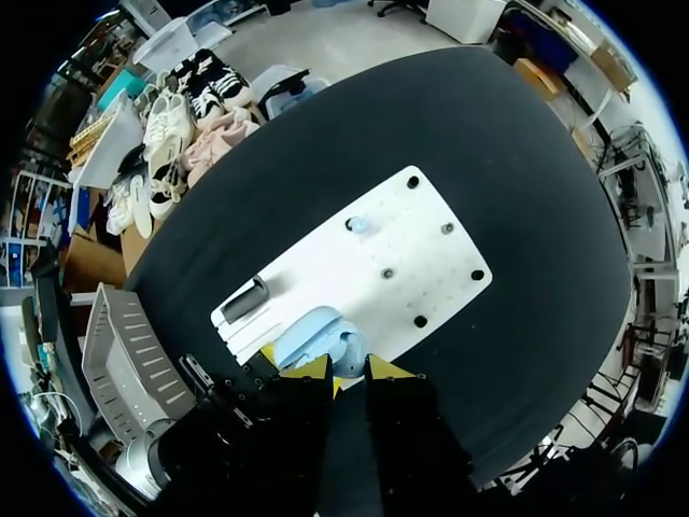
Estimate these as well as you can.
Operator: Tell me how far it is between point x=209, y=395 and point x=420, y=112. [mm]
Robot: 372 mm
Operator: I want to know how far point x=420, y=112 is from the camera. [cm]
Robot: 23.4 cm
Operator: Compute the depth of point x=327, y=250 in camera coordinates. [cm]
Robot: 22.9 cm
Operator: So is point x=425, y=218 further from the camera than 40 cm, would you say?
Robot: no
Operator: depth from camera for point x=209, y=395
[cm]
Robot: 12.3 cm
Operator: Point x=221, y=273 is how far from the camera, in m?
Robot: 0.245 m
